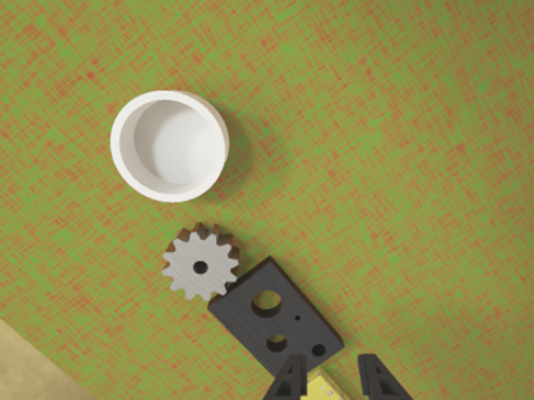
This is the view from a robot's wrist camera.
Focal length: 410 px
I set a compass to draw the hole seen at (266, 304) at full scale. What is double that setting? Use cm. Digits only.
2
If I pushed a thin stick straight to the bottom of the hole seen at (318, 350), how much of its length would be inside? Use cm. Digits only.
1
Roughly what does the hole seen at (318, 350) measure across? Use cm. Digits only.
1
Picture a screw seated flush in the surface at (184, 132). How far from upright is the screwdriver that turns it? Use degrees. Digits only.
0
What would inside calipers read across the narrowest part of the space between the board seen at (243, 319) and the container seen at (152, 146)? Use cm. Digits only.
7
